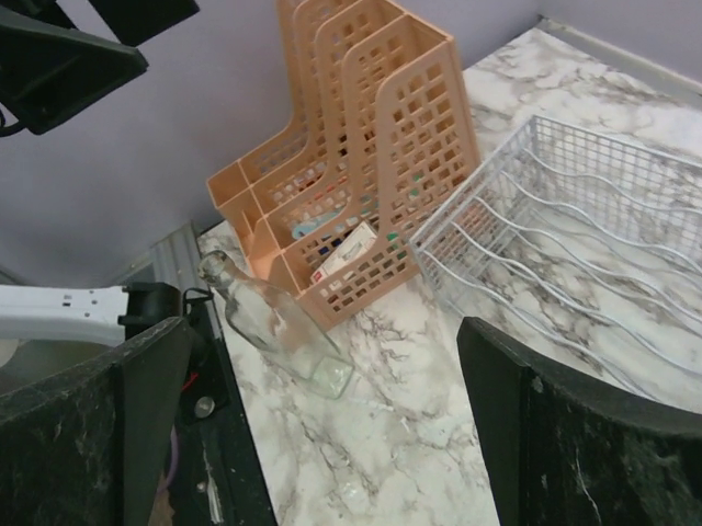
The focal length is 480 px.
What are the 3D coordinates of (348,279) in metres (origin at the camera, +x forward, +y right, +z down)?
(0.587, -0.004, 0.021)

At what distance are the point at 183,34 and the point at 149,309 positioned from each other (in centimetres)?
39.2

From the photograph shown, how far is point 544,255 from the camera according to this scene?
57.9 centimetres

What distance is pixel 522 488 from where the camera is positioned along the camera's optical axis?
98 millimetres

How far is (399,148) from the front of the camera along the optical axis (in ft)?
1.58

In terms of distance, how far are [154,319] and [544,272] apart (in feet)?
1.55

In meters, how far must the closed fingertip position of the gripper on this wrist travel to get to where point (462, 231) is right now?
0.37

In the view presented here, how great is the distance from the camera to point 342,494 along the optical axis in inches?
19.97

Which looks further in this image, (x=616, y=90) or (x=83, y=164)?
(x=83, y=164)

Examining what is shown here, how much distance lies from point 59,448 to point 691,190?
0.67m

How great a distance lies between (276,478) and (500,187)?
457 millimetres

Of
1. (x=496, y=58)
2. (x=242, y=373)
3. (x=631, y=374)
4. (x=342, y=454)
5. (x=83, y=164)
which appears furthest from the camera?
(x=496, y=58)

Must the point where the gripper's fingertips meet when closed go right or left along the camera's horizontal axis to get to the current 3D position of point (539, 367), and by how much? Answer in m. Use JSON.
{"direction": "right", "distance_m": 0.047}

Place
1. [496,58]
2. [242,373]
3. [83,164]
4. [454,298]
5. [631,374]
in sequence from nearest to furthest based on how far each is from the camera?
[631,374] → [454,298] → [242,373] → [83,164] → [496,58]

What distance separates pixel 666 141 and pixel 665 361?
30.2 cm

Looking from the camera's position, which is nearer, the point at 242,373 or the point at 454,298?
the point at 454,298

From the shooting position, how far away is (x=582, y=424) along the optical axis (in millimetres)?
73

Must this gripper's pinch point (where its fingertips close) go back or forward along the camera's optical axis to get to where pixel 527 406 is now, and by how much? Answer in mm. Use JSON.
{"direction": "back", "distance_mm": 54}

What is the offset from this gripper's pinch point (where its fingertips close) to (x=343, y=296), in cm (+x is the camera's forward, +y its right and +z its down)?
(45.2, -0.1, 2.2)

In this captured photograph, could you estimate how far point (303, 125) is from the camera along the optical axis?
2.536 ft

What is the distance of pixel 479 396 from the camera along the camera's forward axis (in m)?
0.13

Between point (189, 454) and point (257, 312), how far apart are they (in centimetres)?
27.4

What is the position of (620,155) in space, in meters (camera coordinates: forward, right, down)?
(0.621, 0.350, -0.140)

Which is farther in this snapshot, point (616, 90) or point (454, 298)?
point (616, 90)

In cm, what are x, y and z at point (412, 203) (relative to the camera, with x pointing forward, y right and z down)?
(54.2, 7.0, -6.8)

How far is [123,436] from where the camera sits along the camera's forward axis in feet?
0.33

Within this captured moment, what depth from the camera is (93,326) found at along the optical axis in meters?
0.55
